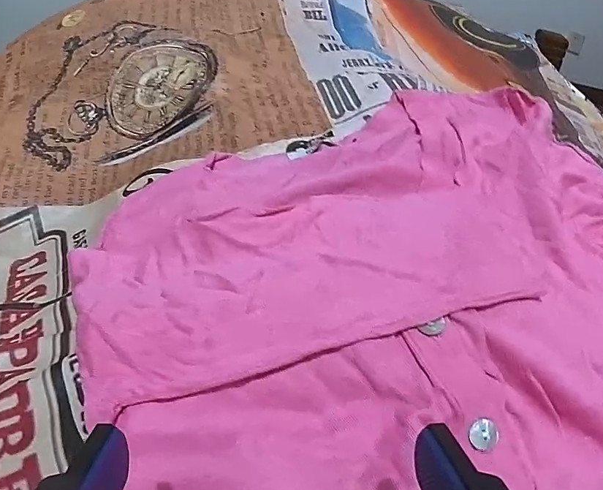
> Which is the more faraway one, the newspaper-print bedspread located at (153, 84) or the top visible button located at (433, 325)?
newspaper-print bedspread
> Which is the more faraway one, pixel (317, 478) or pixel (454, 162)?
pixel (454, 162)
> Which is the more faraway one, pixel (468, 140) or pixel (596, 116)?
pixel (596, 116)
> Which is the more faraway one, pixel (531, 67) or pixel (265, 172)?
pixel (531, 67)
